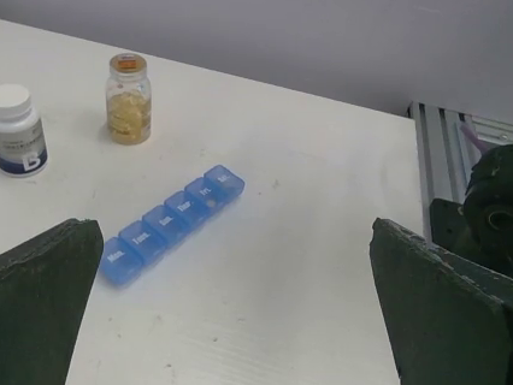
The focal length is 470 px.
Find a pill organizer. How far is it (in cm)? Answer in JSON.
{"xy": [140, 246], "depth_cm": 42.2}
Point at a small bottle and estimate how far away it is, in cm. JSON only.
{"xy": [15, 123], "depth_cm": 44.8}
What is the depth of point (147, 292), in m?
0.413
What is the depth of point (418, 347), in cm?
11.0
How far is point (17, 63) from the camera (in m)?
0.638
